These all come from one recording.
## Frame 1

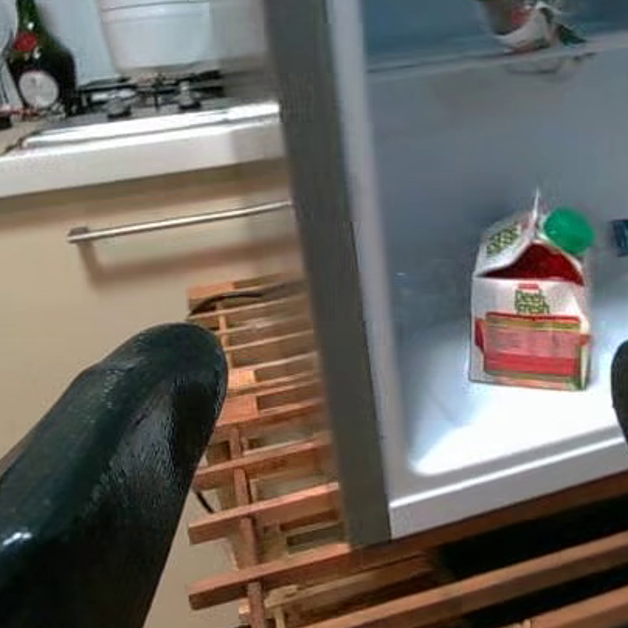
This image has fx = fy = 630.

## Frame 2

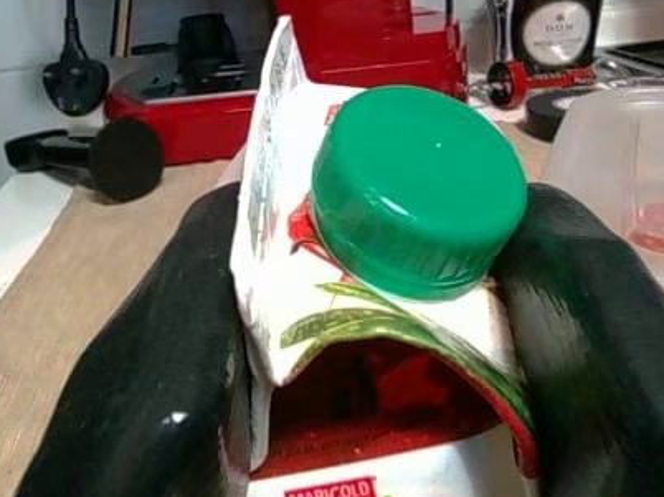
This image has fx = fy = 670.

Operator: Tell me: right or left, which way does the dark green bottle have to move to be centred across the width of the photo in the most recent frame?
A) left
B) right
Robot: A)
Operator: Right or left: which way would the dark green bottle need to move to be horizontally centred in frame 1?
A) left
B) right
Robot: B)
